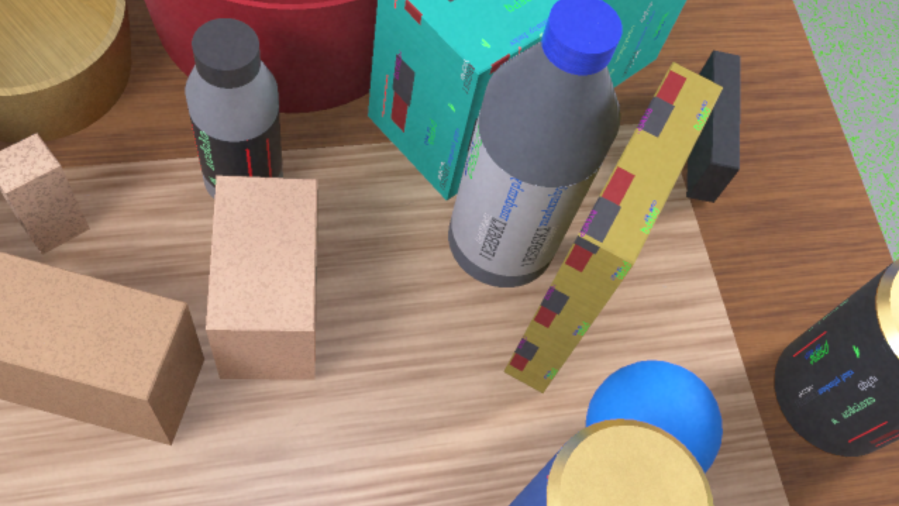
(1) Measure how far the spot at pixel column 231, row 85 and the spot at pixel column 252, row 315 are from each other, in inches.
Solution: 4.2 inches.
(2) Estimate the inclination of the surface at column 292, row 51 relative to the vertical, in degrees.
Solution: 4°.
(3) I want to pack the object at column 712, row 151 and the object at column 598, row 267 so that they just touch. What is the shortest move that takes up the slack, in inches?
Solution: 2.5 inches.
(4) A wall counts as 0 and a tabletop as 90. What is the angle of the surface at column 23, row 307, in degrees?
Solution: 90°.
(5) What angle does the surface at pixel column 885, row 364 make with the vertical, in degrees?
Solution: 0°.
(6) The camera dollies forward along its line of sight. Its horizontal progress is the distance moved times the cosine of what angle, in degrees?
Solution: 61°.
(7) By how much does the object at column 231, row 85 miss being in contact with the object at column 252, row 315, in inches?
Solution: 0.8 inches.
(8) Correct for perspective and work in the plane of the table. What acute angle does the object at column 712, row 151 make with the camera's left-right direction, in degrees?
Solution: 82°.
